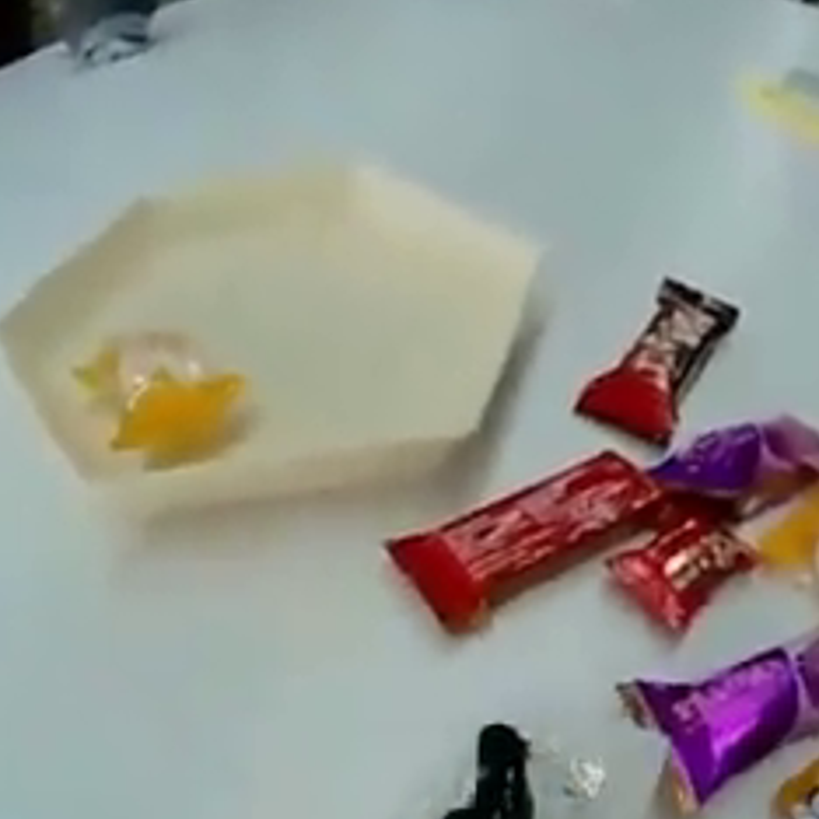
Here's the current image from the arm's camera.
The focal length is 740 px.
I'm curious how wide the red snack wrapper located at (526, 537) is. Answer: 22 millimetres
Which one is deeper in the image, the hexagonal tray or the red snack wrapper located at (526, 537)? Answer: The hexagonal tray
